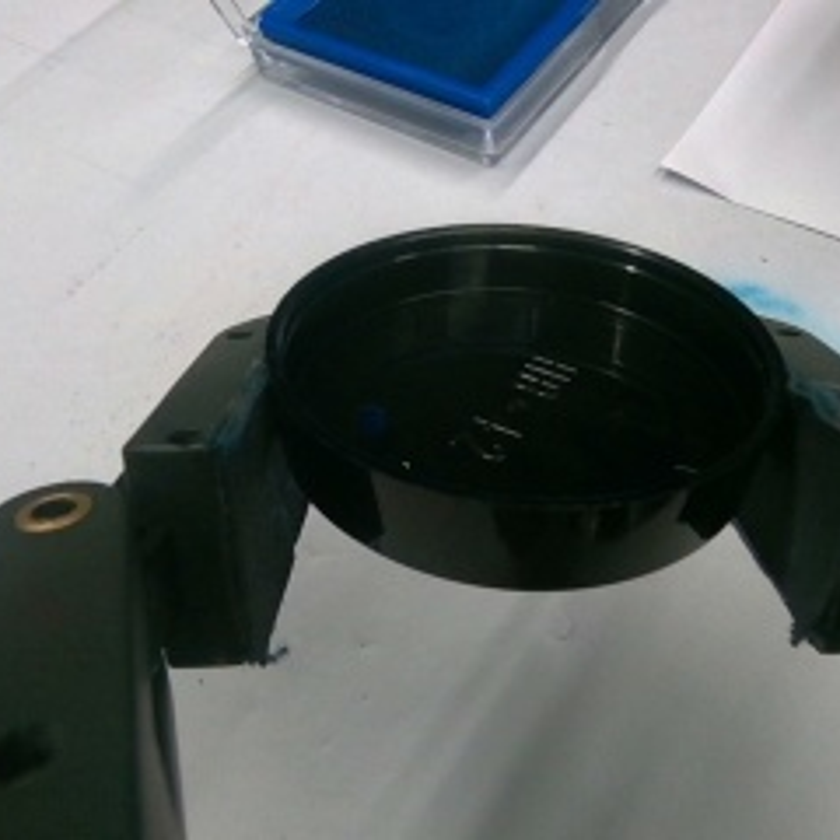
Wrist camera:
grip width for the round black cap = 5.8 cm.
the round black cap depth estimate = 10.3 cm.
